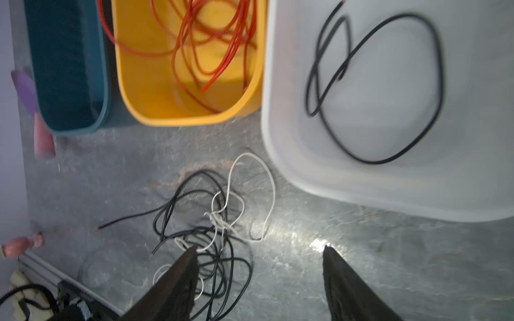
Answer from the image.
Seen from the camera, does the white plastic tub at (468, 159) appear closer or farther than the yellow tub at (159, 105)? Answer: closer
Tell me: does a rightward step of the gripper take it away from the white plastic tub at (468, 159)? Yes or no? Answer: no
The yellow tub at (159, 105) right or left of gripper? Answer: left
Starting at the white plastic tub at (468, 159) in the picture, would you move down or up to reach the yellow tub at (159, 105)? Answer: up
